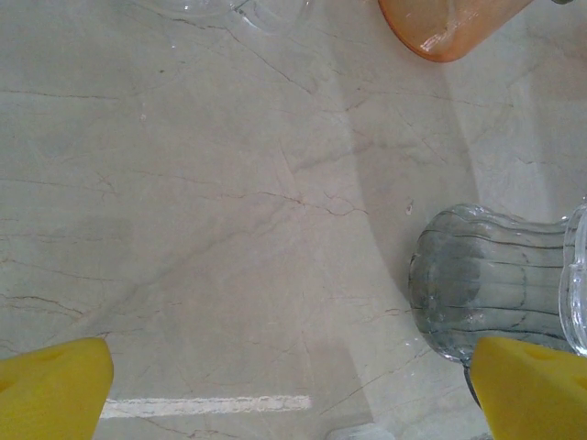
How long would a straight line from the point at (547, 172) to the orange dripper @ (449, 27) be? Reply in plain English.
approx 0.194 m
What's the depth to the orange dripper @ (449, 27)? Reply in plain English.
Maybe 0.229 m.
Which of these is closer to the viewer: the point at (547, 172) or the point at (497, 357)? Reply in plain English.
That would be the point at (497, 357).
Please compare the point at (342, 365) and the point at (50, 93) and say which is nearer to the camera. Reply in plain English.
The point at (50, 93) is closer to the camera.
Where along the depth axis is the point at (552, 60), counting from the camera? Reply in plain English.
I'd say 0.351 m.
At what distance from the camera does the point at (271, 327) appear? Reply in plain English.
0.199 m from the camera.
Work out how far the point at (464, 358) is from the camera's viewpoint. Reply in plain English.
It's roughly 0.229 m from the lens.
